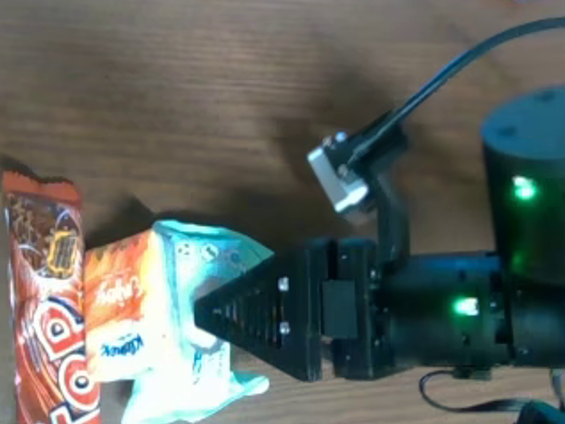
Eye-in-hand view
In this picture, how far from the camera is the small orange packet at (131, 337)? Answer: 30.4 centimetres.
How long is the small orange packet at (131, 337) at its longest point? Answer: 7.4 centimetres.
